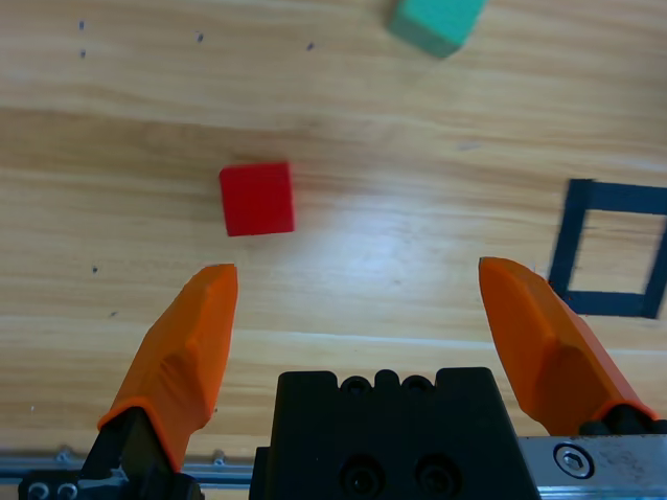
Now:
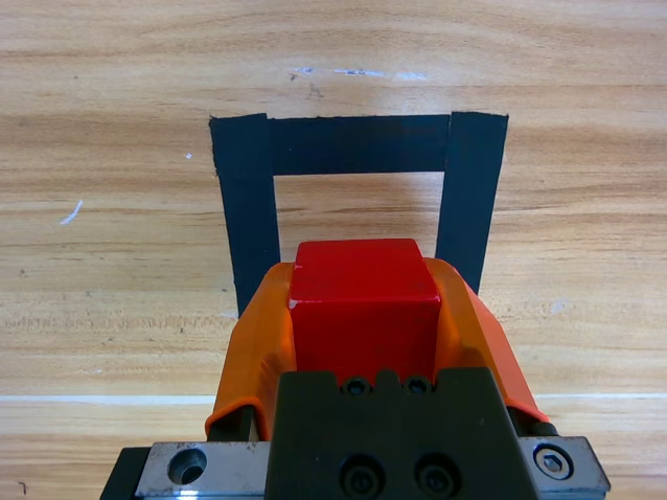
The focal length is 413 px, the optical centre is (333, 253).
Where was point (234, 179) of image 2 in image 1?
[569, 209]
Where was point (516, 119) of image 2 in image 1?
out of view
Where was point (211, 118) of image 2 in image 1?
[569, 178]
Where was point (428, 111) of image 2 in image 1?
[664, 185]
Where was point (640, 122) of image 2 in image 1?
out of view
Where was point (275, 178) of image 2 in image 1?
[588, 210]
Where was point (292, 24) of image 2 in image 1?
[617, 141]
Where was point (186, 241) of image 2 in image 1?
[533, 240]
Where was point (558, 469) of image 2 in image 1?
on the gripper
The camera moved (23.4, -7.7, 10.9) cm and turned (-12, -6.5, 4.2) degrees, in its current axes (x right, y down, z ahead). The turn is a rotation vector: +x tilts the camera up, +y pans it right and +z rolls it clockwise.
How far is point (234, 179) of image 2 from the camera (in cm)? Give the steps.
Match in image 1: (569, 209)
Lens distortion: small
Corrected for the turn = (569, 209) rotated by (12, 6.5, -4.2) degrees = (643, 89)
Parallax in x = 643 - 234 = 409 px
Pixels from centre = 643 - 333 = 310 px
Depth = (focal length × move right - pixels from centre × move ahead) / parallax = (413 × 23.4 - 310 × 10.9) / 409 = (9664.2 - 3379) / 409 = 6285.2 / 409 = 15.4 cm
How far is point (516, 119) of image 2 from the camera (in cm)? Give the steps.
Match in image 1: out of view, so can't triangulate
Estimated depth ≈ 14.0 cm
